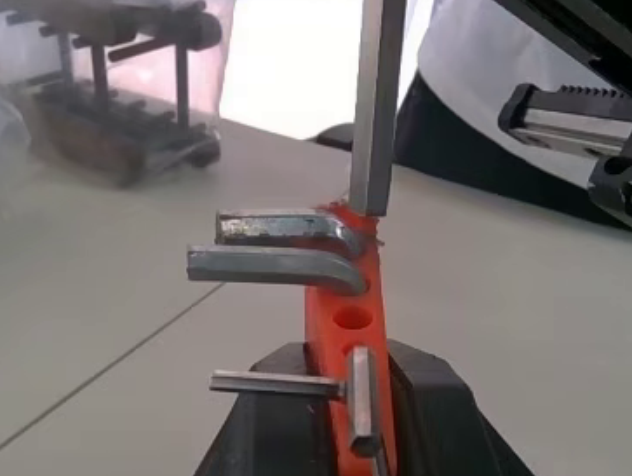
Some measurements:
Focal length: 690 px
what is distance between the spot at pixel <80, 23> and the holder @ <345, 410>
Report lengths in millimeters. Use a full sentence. As the crow flies, the spot at pixel <80, 23> to the holder @ <345, 410> is 438 millimeters.
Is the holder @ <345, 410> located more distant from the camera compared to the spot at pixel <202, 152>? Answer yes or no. no
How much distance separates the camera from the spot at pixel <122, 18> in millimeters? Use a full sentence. The distance from the camera to the spot at pixel <122, 18> is 453 millimeters.
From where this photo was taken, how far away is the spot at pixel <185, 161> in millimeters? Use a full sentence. Along the camera's viewing axis, the spot at pixel <185, 161> is 541 millimeters out.
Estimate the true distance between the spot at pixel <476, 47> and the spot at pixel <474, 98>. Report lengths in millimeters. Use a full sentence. Taking depth into account, the spot at pixel <476, 47> and the spot at pixel <474, 98> are 42 millimeters apart.
